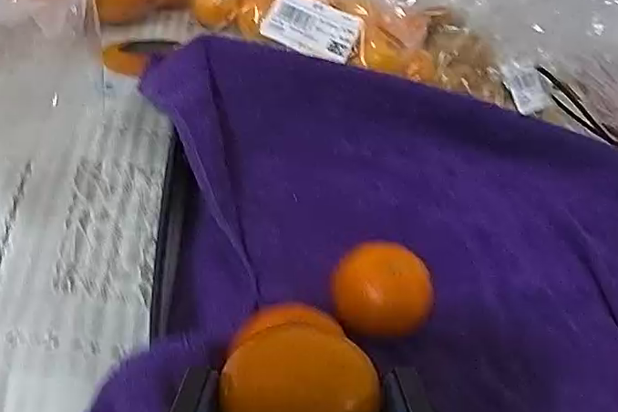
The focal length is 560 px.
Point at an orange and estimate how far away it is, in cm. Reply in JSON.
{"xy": [378, 283], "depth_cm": 21.1}
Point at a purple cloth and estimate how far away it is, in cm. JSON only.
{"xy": [545, 234], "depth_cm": 30.7}
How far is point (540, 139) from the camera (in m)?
0.33
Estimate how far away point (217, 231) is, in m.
0.23
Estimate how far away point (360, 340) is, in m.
0.22
